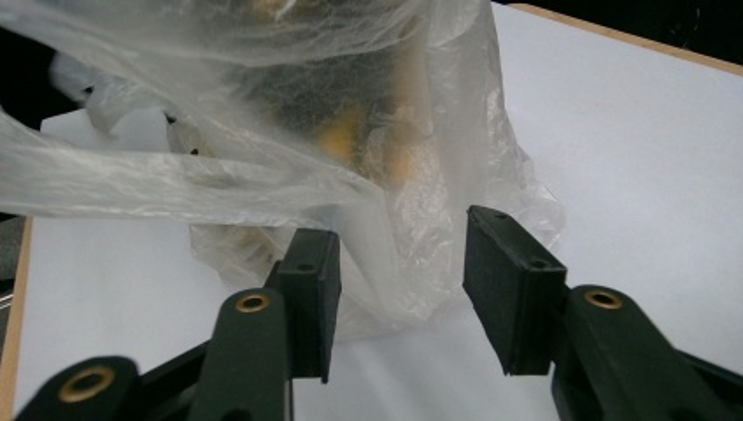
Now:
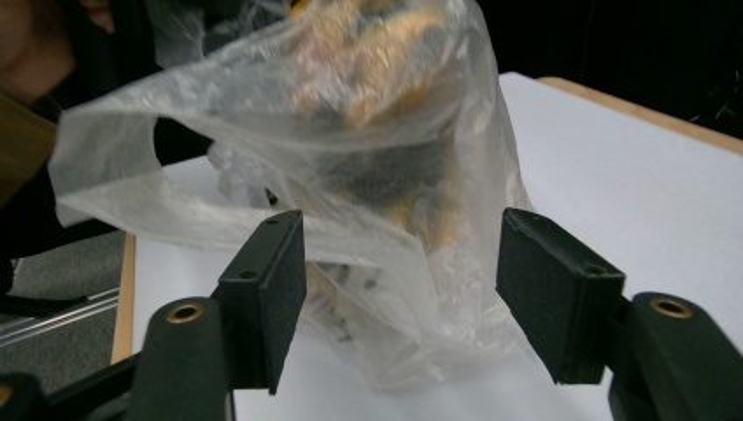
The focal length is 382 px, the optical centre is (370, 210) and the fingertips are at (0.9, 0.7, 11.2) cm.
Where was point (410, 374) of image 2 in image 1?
[363, 328]
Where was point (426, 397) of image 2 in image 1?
[378, 348]
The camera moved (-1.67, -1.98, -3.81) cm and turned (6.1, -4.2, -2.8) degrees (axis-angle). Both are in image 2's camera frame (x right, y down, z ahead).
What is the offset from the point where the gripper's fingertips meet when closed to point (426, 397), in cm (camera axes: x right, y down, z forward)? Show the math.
Match in image 1: (378, 348)
Lens distortion: small
With the camera's turn undone = (378, 348) rotated by (-6.1, 4.2, 2.8) degrees = (399, 398)
Disparity in x = 399 - 426 = -27 px
Pixels from centre = 399 - 370 = 29 px
Depth = (focal length * move right - pixels from centre * move ahead) / disparity = (382 * (-1.67) - 29 * (-3.81)) / (-27) = (-637.94 - (-110.49)) / (-27) = -527.45 / (-27) = 19.5 cm
Right of the camera = (x - centre x) * depth / focal length = (426 - 370) * 19.5 / 382 = 2.9 cm
Down from the camera = (y - centre y) * depth / focal length = (397 - 210) * 19.5 / 382 = 9.5 cm
Offset = (right, down, depth) - fingertips = (2.9, 9.5, 19.5) - (0.9, 0.7, 11.2) = (2.0, 8.8, 8.3) cm
Between the fingers? no
